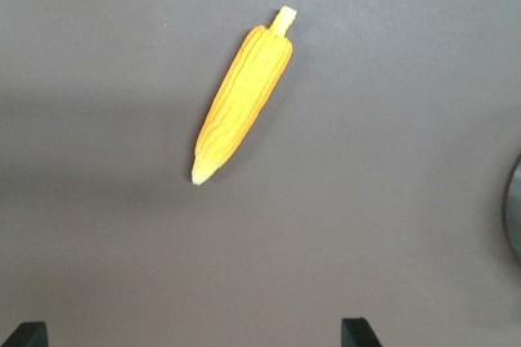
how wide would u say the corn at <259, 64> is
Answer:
About 49 millimetres.
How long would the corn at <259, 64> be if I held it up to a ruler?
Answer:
About 211 millimetres.
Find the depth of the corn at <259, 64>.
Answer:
About 504 millimetres.
